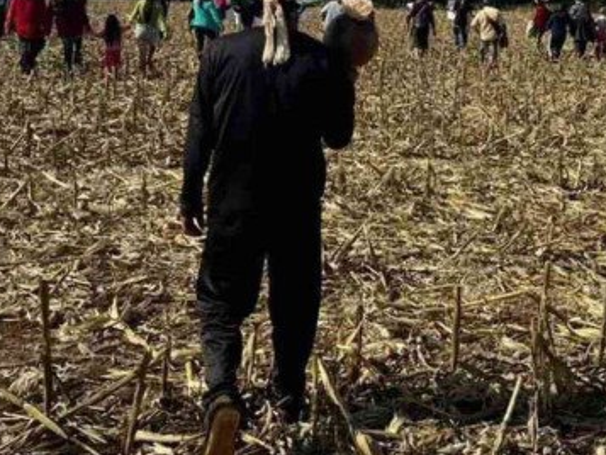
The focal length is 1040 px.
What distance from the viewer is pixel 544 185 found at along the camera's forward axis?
26.4 feet

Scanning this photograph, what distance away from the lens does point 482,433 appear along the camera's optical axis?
3.92m

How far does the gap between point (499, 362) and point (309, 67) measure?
177 centimetres

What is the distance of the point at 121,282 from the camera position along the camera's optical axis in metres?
5.57

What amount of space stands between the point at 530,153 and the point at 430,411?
218 inches

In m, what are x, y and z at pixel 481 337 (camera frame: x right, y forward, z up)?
(0.84, 4.89, -0.52)

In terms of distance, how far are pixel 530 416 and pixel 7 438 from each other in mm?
1930

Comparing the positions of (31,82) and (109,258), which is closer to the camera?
(109,258)

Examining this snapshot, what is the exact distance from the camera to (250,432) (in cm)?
392

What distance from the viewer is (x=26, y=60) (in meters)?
13.5

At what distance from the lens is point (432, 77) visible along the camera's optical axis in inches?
575

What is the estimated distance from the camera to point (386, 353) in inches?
184

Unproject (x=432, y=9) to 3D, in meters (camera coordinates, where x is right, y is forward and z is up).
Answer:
(2.38, 19.15, 4.04)

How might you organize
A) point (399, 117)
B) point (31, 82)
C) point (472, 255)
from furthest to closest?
point (31, 82) > point (399, 117) > point (472, 255)

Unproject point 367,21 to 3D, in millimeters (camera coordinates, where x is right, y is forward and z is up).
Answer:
(228, 3674, 728)

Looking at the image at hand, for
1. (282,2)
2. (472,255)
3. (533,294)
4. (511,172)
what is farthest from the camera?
(511,172)

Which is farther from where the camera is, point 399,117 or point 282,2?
point 399,117

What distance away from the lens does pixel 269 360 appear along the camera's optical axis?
15.0 ft

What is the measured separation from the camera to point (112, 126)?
1027 cm

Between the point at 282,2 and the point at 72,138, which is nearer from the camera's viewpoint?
the point at 282,2

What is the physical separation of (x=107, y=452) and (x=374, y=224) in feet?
10.9

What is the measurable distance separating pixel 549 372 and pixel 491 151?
17.5ft

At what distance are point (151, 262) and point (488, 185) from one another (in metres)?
3.06
